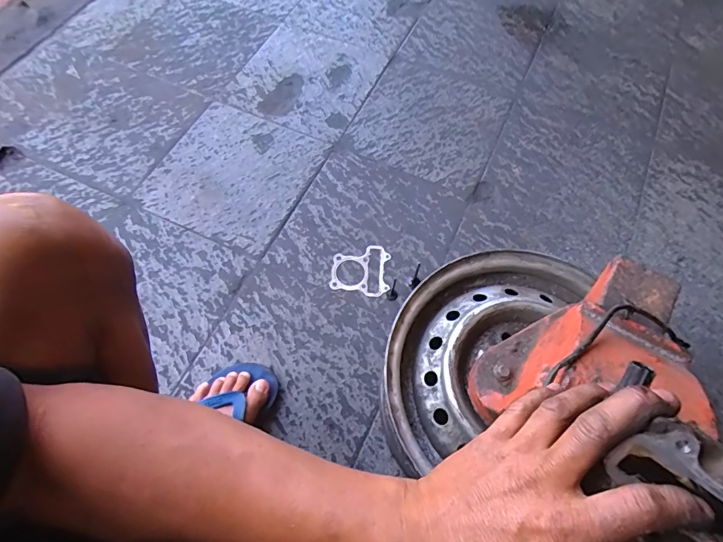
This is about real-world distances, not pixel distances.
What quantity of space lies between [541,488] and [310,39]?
1041 mm

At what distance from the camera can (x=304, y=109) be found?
0.917 m

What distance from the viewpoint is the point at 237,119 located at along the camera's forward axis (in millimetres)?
908

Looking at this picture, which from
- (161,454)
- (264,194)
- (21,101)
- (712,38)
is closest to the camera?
(161,454)

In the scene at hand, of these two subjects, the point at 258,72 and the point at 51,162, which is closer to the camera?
the point at 51,162

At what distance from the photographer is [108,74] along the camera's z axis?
3.134 ft

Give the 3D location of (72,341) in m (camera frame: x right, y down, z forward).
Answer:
(-0.212, 0.052, 0.315)

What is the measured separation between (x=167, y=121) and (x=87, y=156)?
0.171 meters

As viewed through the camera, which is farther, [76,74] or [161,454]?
[76,74]

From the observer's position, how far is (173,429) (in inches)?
10.32

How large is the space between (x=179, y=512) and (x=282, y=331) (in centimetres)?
47.0

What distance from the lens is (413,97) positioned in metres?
0.941

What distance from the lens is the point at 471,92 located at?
94.9cm

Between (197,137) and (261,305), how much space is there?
1.321ft

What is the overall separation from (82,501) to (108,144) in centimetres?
82.6

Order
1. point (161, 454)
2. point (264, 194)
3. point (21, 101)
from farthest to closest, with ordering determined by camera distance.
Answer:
point (21, 101) > point (264, 194) > point (161, 454)

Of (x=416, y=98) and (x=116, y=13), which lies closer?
(x=416, y=98)

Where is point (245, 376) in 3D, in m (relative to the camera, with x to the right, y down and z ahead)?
(-0.175, 0.160, 0.650)

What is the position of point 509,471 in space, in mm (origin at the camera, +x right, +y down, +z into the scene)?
(84, 114, 244)

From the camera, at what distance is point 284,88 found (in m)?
0.950

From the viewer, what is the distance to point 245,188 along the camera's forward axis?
830mm

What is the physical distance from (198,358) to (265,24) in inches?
32.83

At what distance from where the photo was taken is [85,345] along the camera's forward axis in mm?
324
